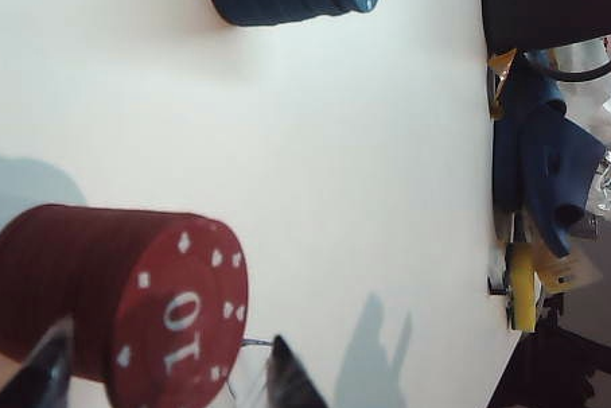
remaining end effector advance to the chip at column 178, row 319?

About 19 mm.

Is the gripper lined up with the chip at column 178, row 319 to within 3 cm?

Yes.

